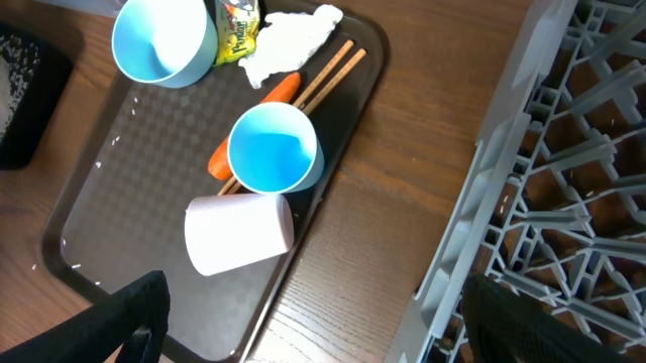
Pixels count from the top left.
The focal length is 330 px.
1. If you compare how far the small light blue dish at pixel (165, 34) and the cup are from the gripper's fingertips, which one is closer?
the cup
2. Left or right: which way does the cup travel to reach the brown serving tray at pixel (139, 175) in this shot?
left
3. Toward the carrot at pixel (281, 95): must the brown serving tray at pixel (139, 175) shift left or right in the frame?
right
